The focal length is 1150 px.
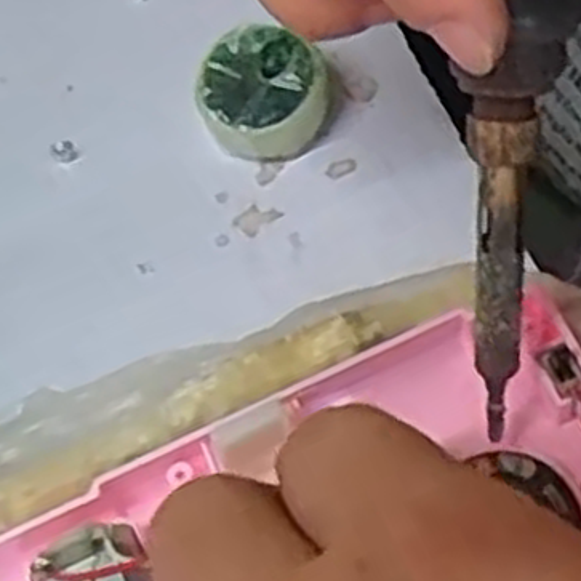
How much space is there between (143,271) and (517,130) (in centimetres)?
12.6

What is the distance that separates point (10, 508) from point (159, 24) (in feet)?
0.50

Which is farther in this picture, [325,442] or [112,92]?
[112,92]

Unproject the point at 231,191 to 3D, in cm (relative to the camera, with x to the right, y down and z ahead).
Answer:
(-1.5, -2.6, 29.7)

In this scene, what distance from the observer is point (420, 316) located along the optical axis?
0.23 m

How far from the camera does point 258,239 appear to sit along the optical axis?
29.1 cm

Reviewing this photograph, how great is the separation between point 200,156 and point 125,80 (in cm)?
3.5

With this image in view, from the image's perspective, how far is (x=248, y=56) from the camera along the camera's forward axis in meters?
0.30

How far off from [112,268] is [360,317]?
0.09 metres

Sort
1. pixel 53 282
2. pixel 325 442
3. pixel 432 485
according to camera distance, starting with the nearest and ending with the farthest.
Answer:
1. pixel 432 485
2. pixel 325 442
3. pixel 53 282

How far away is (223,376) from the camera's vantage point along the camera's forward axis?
0.23m

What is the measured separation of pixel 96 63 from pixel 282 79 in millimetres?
62

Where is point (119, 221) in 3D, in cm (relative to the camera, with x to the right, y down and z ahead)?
(-4.4, -1.8, 29.8)

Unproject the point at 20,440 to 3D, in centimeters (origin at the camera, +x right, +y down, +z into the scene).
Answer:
(-5.3, 2.9, 23.5)

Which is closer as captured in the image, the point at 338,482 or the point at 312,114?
the point at 338,482

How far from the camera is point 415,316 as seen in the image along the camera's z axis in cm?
23.2

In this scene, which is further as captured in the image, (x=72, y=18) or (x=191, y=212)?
(x=72, y=18)

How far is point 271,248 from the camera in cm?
29.1

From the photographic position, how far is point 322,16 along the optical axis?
22.3 cm

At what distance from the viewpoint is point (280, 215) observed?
0.959 ft

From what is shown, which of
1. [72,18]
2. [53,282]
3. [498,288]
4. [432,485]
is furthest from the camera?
[72,18]

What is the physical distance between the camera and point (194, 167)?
0.990 feet
